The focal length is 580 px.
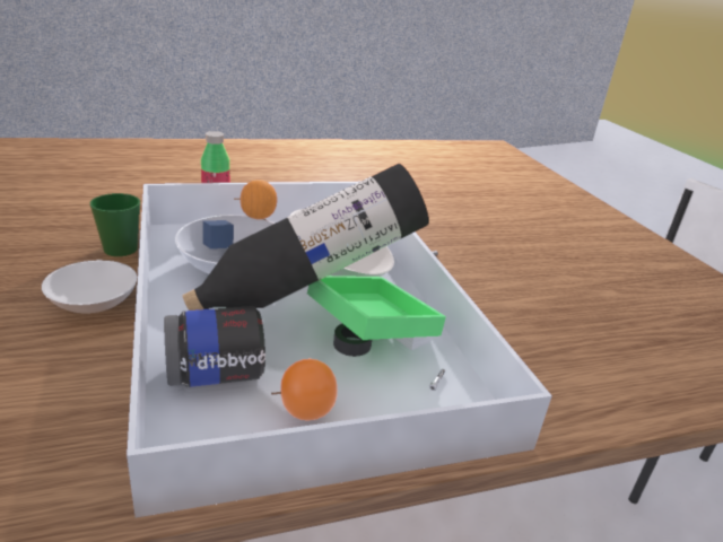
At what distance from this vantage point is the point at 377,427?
53.7 cm

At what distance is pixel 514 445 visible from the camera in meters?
0.610

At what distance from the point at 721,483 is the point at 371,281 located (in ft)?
5.555

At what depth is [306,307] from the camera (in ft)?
2.680

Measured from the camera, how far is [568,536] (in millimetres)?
1632

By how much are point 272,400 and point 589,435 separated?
35.6 cm

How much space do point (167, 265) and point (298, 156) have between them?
0.602m

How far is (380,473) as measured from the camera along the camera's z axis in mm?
570

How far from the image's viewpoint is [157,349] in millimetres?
704

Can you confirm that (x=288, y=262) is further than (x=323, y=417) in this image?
Yes

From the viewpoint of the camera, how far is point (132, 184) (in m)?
1.148

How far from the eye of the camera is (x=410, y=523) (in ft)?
5.313

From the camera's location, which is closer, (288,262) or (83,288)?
(288,262)

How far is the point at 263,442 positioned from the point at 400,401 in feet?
0.677

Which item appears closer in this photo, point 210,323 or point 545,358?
point 210,323

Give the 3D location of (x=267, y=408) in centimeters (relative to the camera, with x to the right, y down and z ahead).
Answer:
(-10.3, 15.0, 63.4)

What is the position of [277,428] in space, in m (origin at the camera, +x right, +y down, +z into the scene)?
(-0.088, 0.165, 0.610)

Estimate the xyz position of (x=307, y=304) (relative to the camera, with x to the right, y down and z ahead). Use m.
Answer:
(-0.076, 0.047, 0.825)

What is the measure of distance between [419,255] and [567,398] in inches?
11.60

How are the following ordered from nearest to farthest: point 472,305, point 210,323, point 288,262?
point 210,323 → point 288,262 → point 472,305

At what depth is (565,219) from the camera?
121.2 cm

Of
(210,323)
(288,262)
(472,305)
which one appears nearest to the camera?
(210,323)

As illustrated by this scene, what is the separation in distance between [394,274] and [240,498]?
1.550ft
